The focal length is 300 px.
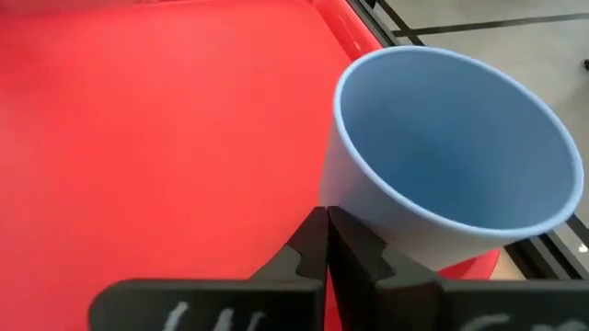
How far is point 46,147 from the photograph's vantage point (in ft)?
0.629

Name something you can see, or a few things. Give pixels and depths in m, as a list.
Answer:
- cup [405, 218]: 0.082 m

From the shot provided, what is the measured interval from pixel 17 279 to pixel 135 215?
2.33 inches

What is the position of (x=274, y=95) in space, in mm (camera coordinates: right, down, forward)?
(-16, -58, 237)

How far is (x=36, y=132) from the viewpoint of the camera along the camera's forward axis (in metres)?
0.197

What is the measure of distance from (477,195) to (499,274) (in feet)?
0.277

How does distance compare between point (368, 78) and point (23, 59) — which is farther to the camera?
point (23, 59)

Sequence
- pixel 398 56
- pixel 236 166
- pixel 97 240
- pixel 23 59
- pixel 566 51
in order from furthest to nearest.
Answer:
1. pixel 566 51
2. pixel 23 59
3. pixel 236 166
4. pixel 97 240
5. pixel 398 56

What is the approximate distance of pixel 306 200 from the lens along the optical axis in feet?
0.611

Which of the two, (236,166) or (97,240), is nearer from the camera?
(97,240)

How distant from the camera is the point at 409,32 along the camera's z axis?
1.804 meters

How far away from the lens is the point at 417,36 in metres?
1.792

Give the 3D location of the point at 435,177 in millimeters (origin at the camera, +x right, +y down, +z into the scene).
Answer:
(66, 5, 139)

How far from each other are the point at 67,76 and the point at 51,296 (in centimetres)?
16.8

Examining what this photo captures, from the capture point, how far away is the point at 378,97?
4.85 inches

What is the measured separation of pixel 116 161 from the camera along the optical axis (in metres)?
0.191

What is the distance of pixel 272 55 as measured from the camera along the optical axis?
0.265 metres

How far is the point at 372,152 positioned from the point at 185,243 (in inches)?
4.40
